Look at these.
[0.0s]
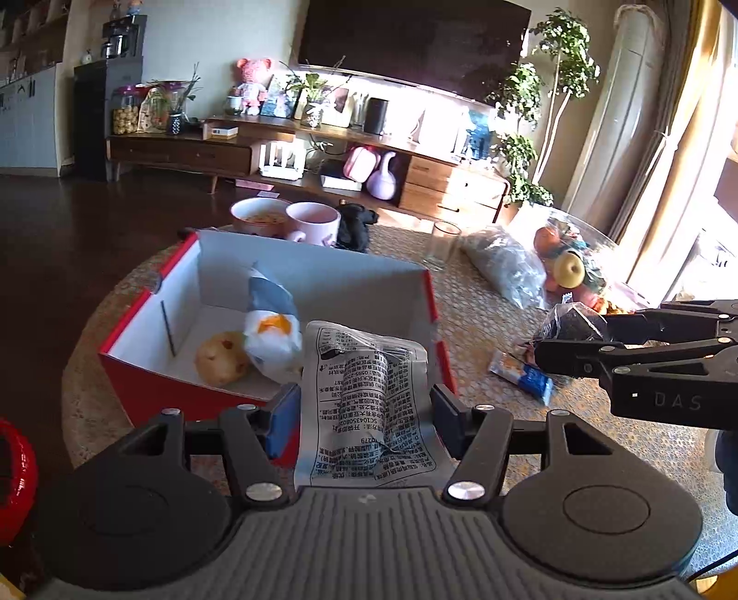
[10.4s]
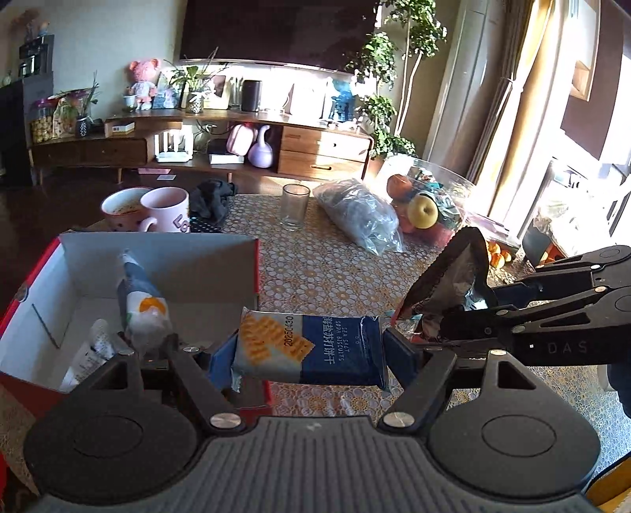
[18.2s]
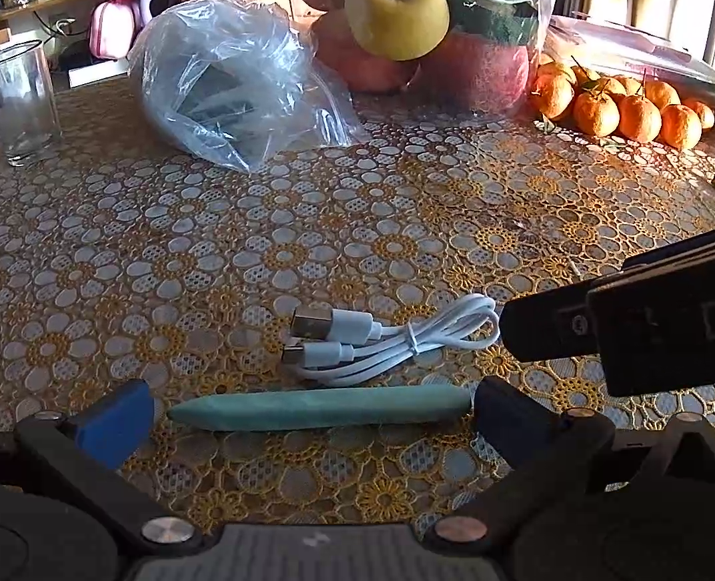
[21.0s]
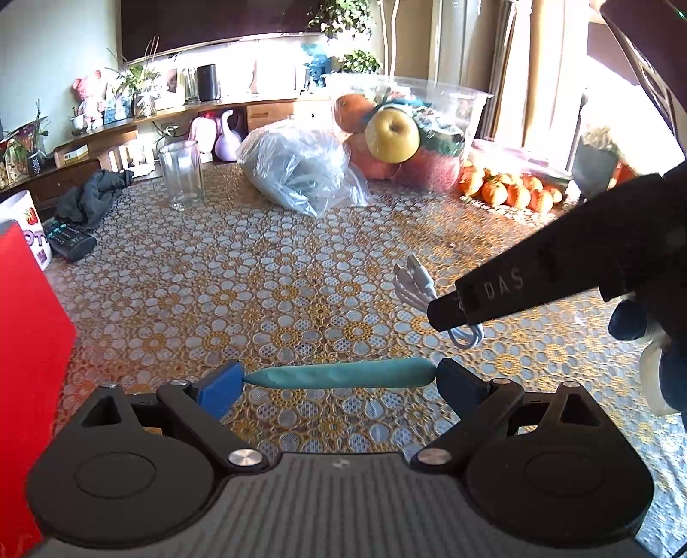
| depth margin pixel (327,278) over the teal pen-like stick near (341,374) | 12 cm |
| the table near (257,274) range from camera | 27 cm |
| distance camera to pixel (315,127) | 36 cm |
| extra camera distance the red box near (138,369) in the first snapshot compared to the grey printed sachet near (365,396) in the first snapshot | 6 cm |
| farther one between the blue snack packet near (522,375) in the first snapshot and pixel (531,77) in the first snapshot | pixel (531,77) in the first snapshot |
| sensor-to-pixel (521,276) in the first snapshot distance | 56 cm |
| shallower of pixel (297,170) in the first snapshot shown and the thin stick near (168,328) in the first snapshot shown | the thin stick near (168,328) in the first snapshot shown |
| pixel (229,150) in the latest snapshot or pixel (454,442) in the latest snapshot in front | pixel (454,442) in the latest snapshot |
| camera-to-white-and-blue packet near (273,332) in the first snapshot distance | 30 cm |
